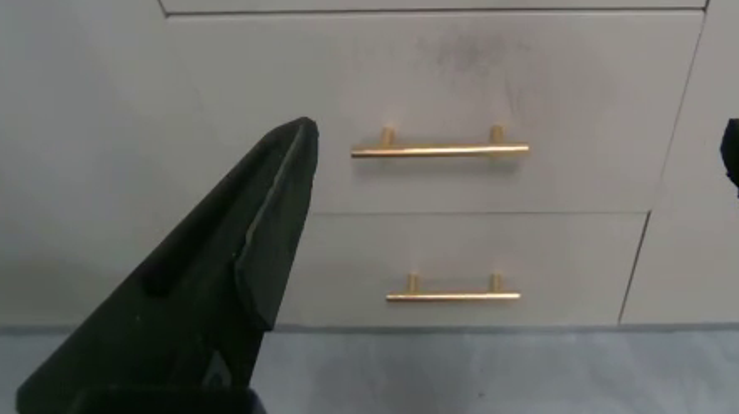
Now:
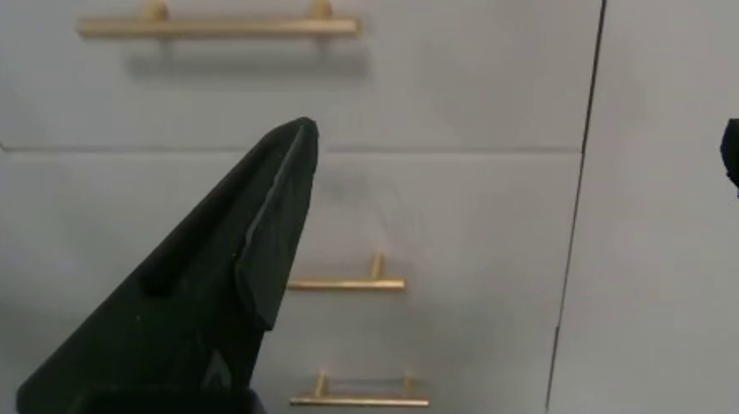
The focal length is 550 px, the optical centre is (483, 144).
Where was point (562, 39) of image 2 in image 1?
out of view
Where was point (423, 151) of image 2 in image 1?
[558, 9]
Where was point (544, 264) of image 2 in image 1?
[646, 140]
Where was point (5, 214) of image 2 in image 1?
[155, 91]
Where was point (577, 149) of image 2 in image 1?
[700, 7]
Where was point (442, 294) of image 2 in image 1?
[546, 177]
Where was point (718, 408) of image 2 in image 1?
out of view
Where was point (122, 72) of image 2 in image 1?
out of view
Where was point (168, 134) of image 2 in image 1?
out of view
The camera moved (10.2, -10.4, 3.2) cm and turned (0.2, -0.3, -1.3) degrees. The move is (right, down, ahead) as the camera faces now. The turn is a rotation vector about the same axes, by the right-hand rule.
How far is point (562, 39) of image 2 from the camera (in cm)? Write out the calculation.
Same point in image 1: out of view, so can't triangulate
Estimated depth: about 31.6 cm
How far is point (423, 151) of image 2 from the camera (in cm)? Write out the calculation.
Same point in image 1: (558, 9)
Lens distortion: small
Without the rotation = (558, 9) rotated by (-0.2, 0.3, 1.3) degrees = (564, 13)
Shift in x = 564 - 423 = 141 px
Pixels from centre = 564 - 483 = 81 px
Depth = (focal length * move right - pixels from centre * move ahead) / shift = (550 * 10.2 - 81 * 3.2) / 141 = (5610 - 259.2) / 141 = 5350.8 / 141 = 37.9 cm
